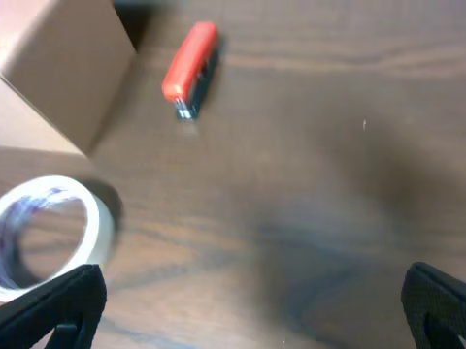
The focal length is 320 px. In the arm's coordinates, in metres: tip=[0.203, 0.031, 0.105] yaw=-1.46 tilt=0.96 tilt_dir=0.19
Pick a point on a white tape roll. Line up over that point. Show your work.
White tape roll: pixel (31, 237)
Where the gripper would land: (271, 324)
Gap right in the picture ≈ -0.186 m
Gap up in the picture ≈ 0.061 m
Picture right, in the arm's axes = (cos(yaw), sin(yaw)) = (cos(-1.46), sin(-1.46)) = (0.111, -0.994)
Picture up, in the arm's axes = (-sin(yaw), cos(yaw)) = (0.994, 0.111)
Move = gap right * picture right + gap up * picture up = -0.186 * (0.111, -0.994) + 0.061 * (0.994, 0.111) = (0.040, 0.192) m
Goal = tip + move = (0.203, 0.031) + (0.040, 0.192) = (0.243, 0.223) m
Length of the move = sqrt(0.040^2 + 0.192^2) = 0.196 m
Lined up before moving (within 0.02 m)? 0.196 >= 0.02, so no
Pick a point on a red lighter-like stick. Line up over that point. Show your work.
Red lighter-like stick: pixel (190, 71)
Where the gripper would land: (271, 324)
Gap right in the picture ≈ -0.062 m
Gap up in the picture ≈ 0.191 m
Picture right, in the arm's axes = (cos(yaw), sin(yaw)) = (cos(-1.46), sin(-1.46)) = (0.111, -0.994)
Picture up, in the arm's axes = (-sin(yaw), cos(yaw)) = (0.994, 0.111)
Move = gap right * picture right + gap up * picture up = -0.062 * (0.111, -0.994) + 0.191 * (0.994, 0.111) = (0.183, 0.083) m
Goal = tip + move = (0.203, 0.031) + (0.183, 0.083) = (0.386, 0.114) m
Length of the move = sqrt(0.183^2 + 0.083^2) = 0.201 m
Lined up before moving (within 0.02 m)? 0.201 >= 0.02, so no
